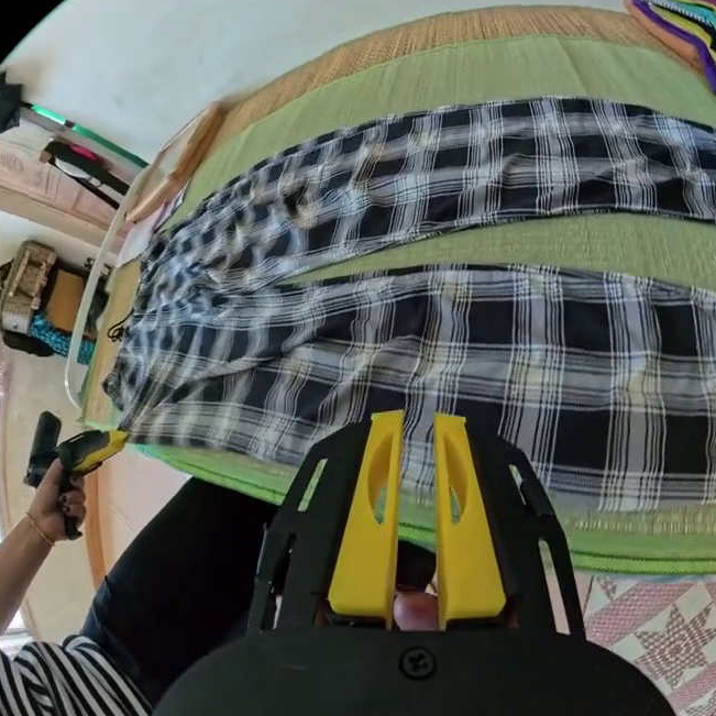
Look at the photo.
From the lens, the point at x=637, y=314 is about 14 centimetres away.
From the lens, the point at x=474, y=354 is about 19 centimetres away.
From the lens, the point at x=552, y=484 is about 14 centimetres away.
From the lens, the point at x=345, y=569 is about 6 centimetres away.
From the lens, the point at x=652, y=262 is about 15 centimetres away.
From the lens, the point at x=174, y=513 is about 30 centimetres away.
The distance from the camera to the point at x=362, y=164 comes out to 32 centimetres.
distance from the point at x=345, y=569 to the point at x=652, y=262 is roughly 25 centimetres
